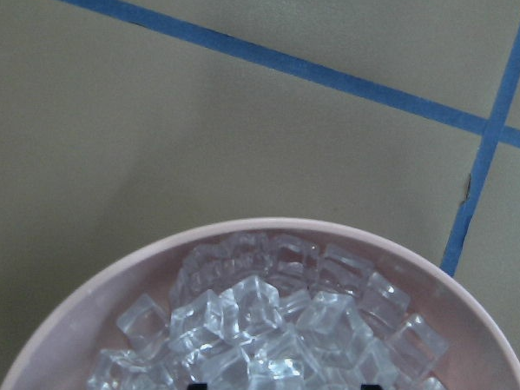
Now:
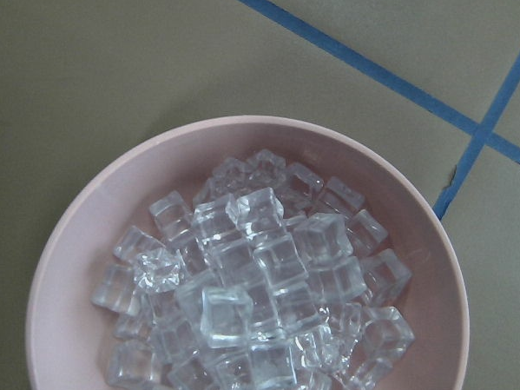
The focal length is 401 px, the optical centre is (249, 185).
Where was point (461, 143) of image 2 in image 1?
[471, 147]
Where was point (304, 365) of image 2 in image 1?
out of view
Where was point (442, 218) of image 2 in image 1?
[464, 239]
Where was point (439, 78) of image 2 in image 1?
[431, 76]
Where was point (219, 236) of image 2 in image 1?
[208, 345]
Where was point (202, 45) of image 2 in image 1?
[140, 100]
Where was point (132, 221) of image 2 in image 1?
[99, 344]
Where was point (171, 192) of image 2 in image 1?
[139, 297]
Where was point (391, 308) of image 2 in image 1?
[432, 379]
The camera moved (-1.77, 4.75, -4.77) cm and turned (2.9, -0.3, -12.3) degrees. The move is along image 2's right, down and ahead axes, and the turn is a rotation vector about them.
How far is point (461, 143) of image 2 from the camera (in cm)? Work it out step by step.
Same point in image 1: (471, 147)
Lens distortion: small
Without the rotation = (471, 147) rotated by (-2.9, 0.3, 12.3) degrees = (474, 216)
Parallax in y = 216 − 143 = 73 px
Pixels from centre = 216 − 185 = 31 px
Depth = (focal length × move down − pixels from centre × move ahead) ÷ parallax = (401 × 4.75 − 31 × (-4.77)) ÷ 73 = (1904.75 − (-147.87)) ÷ 73 = 2052.62 ÷ 73 = 28.1 cm
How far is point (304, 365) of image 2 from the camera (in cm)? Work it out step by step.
Same point in image 1: out of view, so can't triangulate
Estimated depth ≈ 22.4 cm
